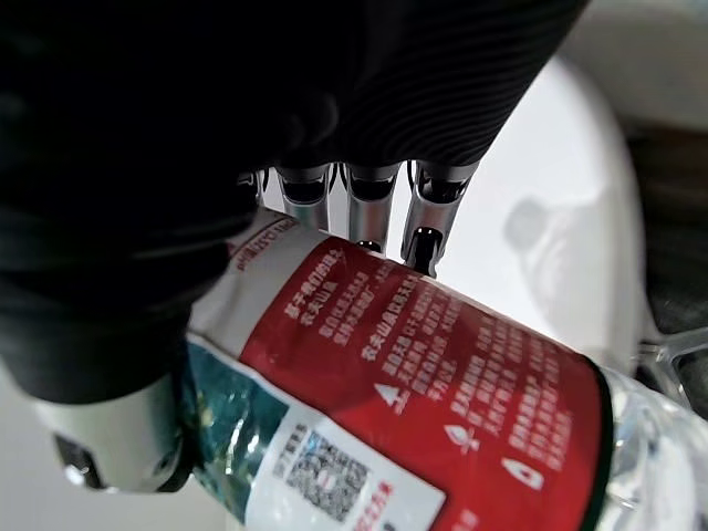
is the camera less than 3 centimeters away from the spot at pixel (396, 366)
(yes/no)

No.

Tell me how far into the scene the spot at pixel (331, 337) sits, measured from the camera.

About 7.3 centimeters.

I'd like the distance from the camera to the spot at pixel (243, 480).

About 6.6 centimeters.

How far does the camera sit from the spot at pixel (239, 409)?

About 6.8 centimeters.

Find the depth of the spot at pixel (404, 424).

About 6.3 centimeters.

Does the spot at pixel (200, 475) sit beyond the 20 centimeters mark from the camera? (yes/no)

No.

